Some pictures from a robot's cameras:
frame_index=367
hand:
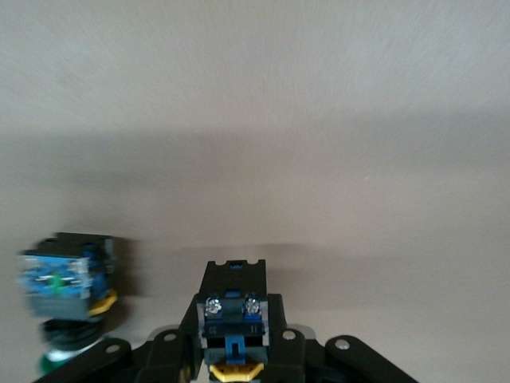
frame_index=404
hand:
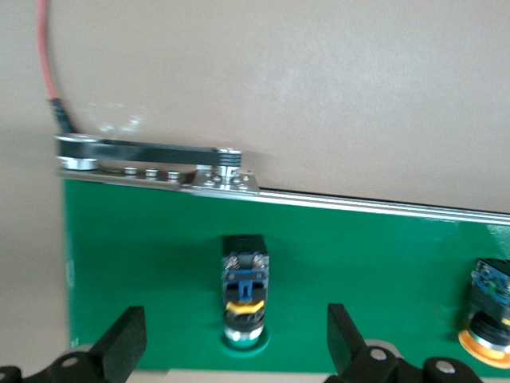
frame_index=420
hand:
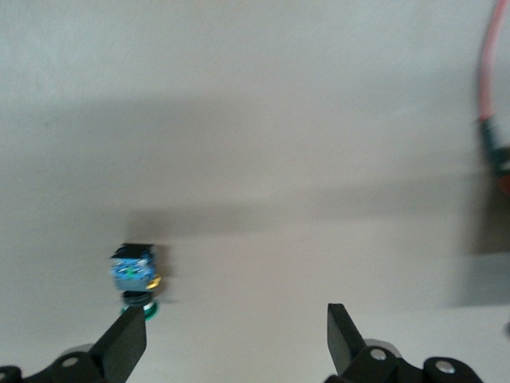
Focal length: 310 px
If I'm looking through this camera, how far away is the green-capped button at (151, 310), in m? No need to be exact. Close to 0.33 m.
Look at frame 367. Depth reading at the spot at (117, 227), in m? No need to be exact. 0.18 m or so.
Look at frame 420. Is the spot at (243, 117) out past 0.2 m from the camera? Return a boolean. True
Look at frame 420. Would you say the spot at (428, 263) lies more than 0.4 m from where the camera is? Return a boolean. False
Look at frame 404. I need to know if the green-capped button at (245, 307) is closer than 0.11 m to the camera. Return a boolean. False
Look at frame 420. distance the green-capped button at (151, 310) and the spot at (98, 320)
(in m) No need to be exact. About 0.08 m.
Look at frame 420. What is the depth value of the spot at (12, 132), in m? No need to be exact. Looks like 0.27 m.
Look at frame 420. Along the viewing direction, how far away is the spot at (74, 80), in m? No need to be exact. Somewhere near 0.26 m.
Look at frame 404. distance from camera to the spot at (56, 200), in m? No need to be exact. Maybe 0.27 m.
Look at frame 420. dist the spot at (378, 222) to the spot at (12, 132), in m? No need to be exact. Roughly 0.35 m.
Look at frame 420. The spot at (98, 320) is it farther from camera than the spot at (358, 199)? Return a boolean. True
